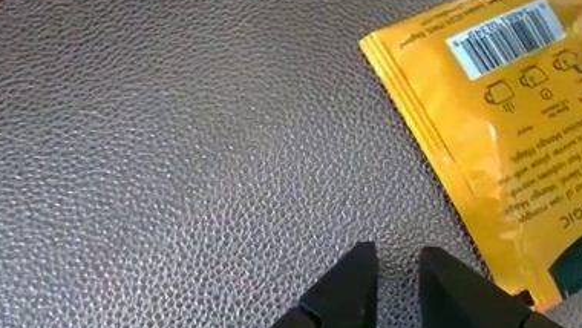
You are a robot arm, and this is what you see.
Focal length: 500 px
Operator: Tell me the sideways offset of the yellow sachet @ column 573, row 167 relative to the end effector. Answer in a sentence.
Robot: My estimate is 3.7 centimetres right.
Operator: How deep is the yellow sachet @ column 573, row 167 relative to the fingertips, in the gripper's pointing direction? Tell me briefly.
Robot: Around 0.7 centimetres to go.
